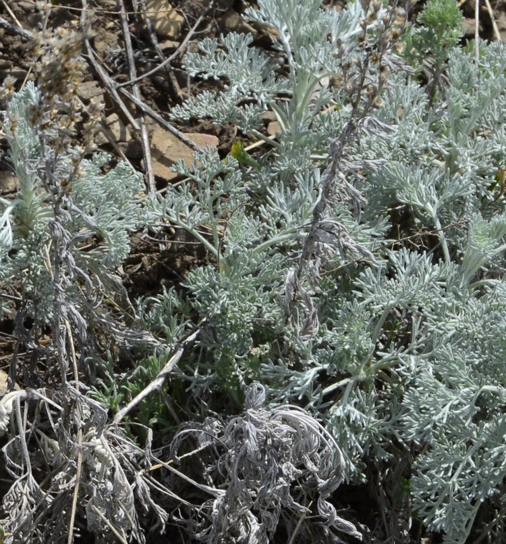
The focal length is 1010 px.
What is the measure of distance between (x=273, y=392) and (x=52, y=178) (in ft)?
2.25

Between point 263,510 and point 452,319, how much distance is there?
587 millimetres

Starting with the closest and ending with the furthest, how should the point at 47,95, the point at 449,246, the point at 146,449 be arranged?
the point at 47,95
the point at 146,449
the point at 449,246

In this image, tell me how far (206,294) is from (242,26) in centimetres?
128

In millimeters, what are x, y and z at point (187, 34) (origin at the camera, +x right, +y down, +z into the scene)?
(-210, -756, 3197)

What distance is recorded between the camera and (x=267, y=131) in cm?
308

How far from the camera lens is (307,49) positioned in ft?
7.92

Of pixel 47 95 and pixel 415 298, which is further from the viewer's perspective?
pixel 415 298

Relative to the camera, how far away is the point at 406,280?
2212 mm

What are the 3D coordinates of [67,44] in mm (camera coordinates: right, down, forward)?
(-327, -399, 1774)

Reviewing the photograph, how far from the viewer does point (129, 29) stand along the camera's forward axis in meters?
3.16

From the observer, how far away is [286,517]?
2274 millimetres

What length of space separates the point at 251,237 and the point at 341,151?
36cm

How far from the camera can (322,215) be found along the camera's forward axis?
2160mm

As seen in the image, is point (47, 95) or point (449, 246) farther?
point (449, 246)

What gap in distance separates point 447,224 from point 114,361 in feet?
2.85

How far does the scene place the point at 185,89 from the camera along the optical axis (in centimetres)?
310

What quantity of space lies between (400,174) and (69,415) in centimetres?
93

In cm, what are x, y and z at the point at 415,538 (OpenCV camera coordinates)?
(39, 65, 245)

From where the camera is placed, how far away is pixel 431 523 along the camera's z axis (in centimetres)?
213

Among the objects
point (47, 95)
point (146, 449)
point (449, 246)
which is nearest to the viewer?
point (47, 95)

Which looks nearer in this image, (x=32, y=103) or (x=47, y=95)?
(x=47, y=95)

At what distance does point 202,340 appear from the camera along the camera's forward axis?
2334 mm
